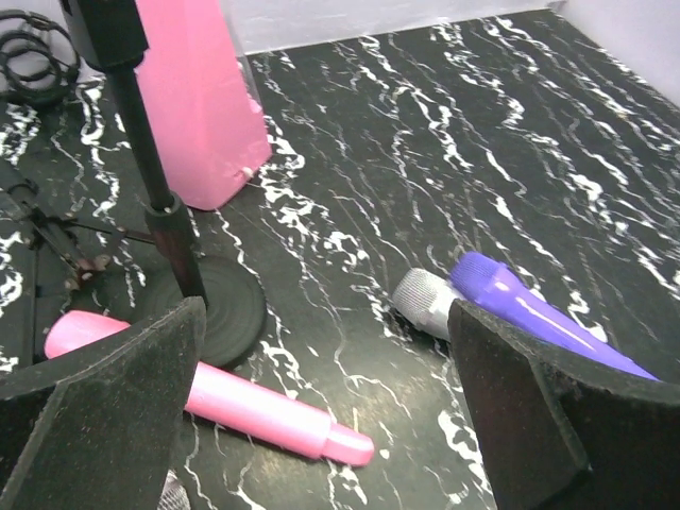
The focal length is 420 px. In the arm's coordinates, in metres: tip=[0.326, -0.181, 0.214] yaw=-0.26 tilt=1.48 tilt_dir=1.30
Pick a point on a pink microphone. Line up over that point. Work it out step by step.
Pink microphone: at (225, 398)
Going straight down, the gripper lands at: (301, 421)
Offset right in the image ≈ -0.052 m
Offset up in the image ≈ 0.012 m
Image right, in the arm's axes = (cos(yaw), sin(yaw)) = (cos(-0.26), sin(-0.26)) = (0.966, -0.257)
Image up, in the arm's axes = (-sin(yaw), cos(yaw)) = (0.257, 0.966)
Move = offset right × image right + offset up × image up = -0.052 × (0.966, -0.257) + 0.012 × (0.257, 0.966) = (-0.047, 0.025) m
Goal = tip + move = (0.326, -0.181) + (-0.047, 0.025) = (0.279, -0.156) m
Distance to move = √((-0.047)² + 0.025²) = 0.053 m
Lined up before the move (within 0.02 m)? 0.053 ≥ 0.02, so no
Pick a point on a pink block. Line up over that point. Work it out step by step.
Pink block: at (206, 119)
Going straight down, the gripper lands at: (301, 421)
Offset right in the image ≈ -0.093 m
Offset up in the image ≈ 0.222 m
Image right, in the arm's axes = (cos(yaw), sin(yaw)) = (cos(-0.26), sin(-0.26)) = (0.966, -0.257)
Image up, in the arm's axes = (-sin(yaw), cos(yaw)) = (0.257, 0.966)
Move = offset right × image right + offset up × image up = -0.093 × (0.966, -0.257) + 0.222 × (0.257, 0.966) = (-0.033, 0.238) m
Goal = tip + move = (0.326, -0.181) + (-0.033, 0.238) = (0.293, 0.057) m
Distance to move = √((-0.033)² + 0.238²) = 0.240 m
Lined up before the move (within 0.02 m)? 0.240 ≥ 0.02, so no
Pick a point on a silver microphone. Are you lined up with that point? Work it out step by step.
Silver microphone: at (423, 298)
Going straight down, the gripper lands at: (301, 421)
Offset right in the image ≈ 0.093 m
Offset up in the image ≈ 0.094 m
Image right, in the arm's axes = (cos(yaw), sin(yaw)) = (cos(-0.26), sin(-0.26)) = (0.966, -0.257)
Image up, in the arm's axes = (-sin(yaw), cos(yaw)) = (0.257, 0.966)
Move = offset right × image right + offset up × image up = 0.093 × (0.966, -0.257) + 0.094 × (0.257, 0.966) = (0.114, 0.067) m
Goal = tip + move = (0.326, -0.181) + (0.114, 0.067) = (0.440, -0.114) m
Distance to move = √(0.114² + 0.067²) = 0.132 m
Lined up (within 0.02 m)? 0.132 ≥ 0.02, so no
